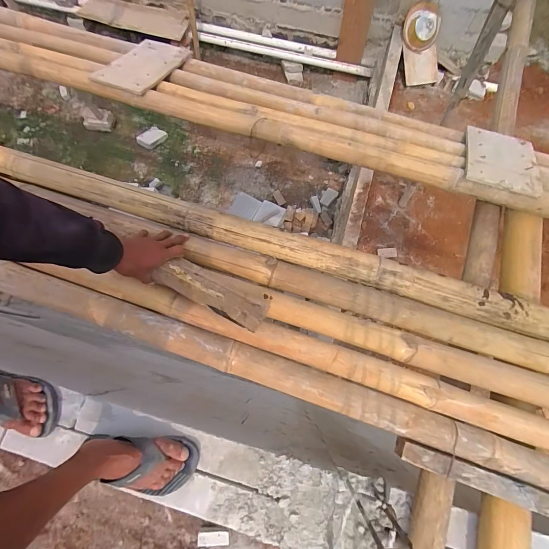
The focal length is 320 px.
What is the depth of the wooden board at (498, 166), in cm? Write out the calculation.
Edges: (467, 126), (540, 195)
Physical size ~ 25.4 cm
Size in pixels = sqrt((540 - 467)**2 + (195 - 126)**2) = 100 px
Depth = focal length * physical size / size in pixels = 320 * 25.4 / 100 = 81.3 cm
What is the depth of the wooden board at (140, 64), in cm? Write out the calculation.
Edges: (90, 78), (190, 51)
Physical size ~ 30.9 cm
Size in pixels = sqrt((190 - 90)**2 + (78 - 51)**2) = 104 px
Depth = focal length * physical size / size in pixels = 320 * 30.9 / 104 = 95.1 cm
